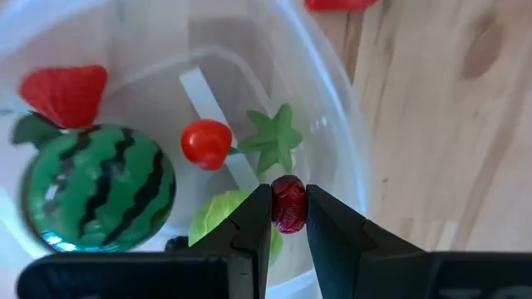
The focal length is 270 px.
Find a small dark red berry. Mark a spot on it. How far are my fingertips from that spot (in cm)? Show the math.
Where the fingertips would meet: at (293, 199), depth ≈ 11.0 cm
Small dark red berry: at (289, 203), depth ≈ 9.8 cm
Forward = object depth - fingertip depth = 9.8 - 11.0 = -1.2 cm
Right of the fingertips ≈ -0.2 cm
Down from the fingertips ≈ 0.0 cm
Straight-line distance = √(forward² + right² + down²) = √((-1.2)² + (-0.2)² + 0.0²) = 1.2 cm
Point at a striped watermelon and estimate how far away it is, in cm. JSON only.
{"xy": [98, 190], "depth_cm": 9.9}
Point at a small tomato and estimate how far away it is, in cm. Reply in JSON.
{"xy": [206, 142], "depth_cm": 12.6}
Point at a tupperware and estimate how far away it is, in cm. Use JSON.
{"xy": [333, 132], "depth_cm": 15.5}
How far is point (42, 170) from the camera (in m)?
0.099
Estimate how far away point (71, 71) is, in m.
0.119
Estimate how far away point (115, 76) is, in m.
0.144
